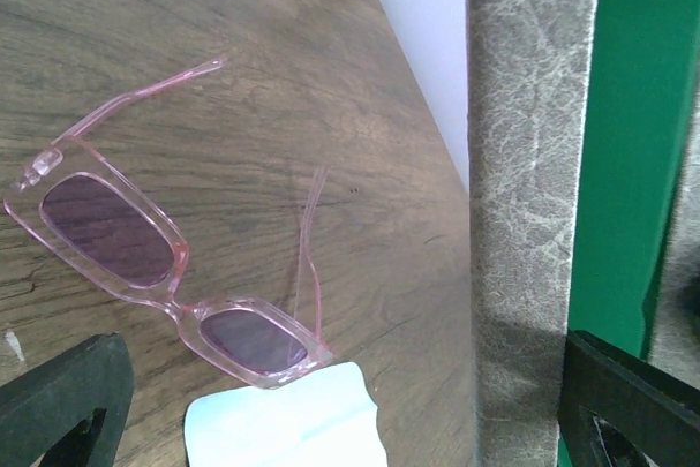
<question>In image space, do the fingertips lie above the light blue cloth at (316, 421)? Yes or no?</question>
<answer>Yes.</answer>
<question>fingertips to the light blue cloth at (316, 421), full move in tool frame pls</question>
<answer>You'd move 0.011 m to the left, 0.138 m down and 0.094 m forward.</answer>
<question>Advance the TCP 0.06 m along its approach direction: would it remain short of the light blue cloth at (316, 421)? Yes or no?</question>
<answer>Yes</answer>
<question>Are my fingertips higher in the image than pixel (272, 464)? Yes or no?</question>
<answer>Yes.</answer>
